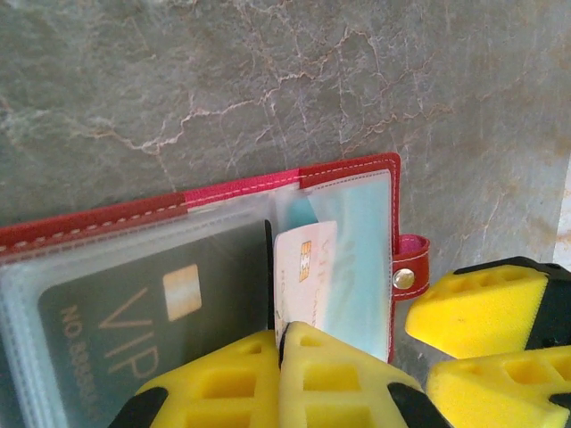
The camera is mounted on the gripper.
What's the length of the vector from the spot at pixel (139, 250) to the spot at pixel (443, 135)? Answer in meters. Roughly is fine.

0.17 m

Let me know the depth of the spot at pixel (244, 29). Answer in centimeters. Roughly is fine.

9 cm

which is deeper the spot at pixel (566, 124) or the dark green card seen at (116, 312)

the spot at pixel (566, 124)

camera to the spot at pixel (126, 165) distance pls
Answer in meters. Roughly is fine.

0.08 m

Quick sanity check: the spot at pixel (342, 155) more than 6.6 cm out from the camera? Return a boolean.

true

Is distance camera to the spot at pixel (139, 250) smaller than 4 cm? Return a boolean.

false

